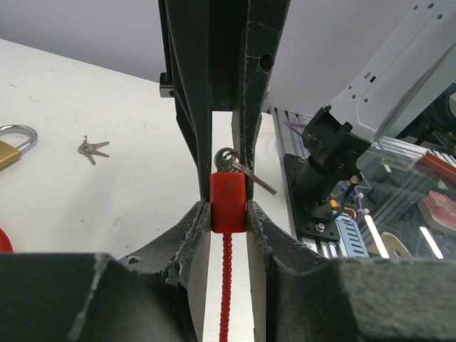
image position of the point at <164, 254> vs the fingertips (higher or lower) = lower
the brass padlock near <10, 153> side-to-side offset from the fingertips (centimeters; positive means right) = -28
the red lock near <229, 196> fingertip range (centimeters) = 1
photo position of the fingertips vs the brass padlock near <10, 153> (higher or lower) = lower
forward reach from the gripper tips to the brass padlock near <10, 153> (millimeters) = 161
